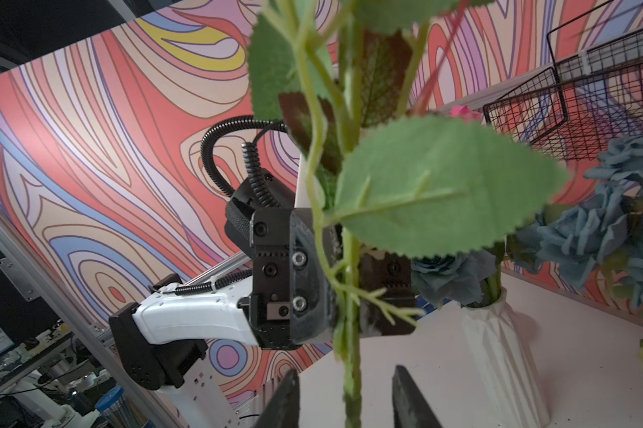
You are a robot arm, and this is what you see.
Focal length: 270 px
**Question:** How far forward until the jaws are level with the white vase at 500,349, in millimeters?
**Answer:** approximately 209 mm

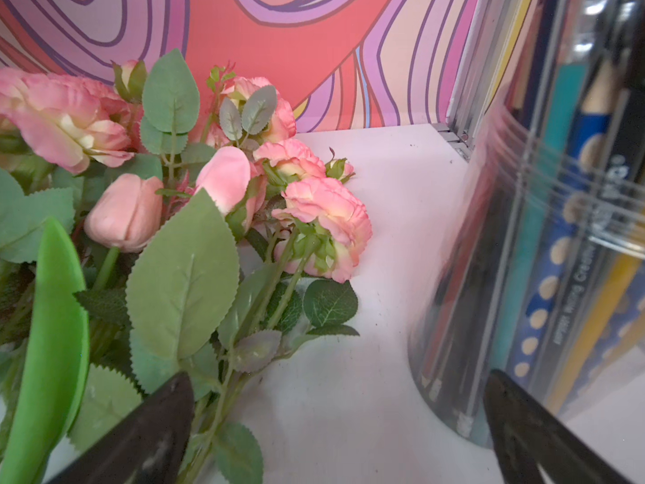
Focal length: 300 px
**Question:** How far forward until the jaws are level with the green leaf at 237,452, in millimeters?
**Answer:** approximately 17 mm

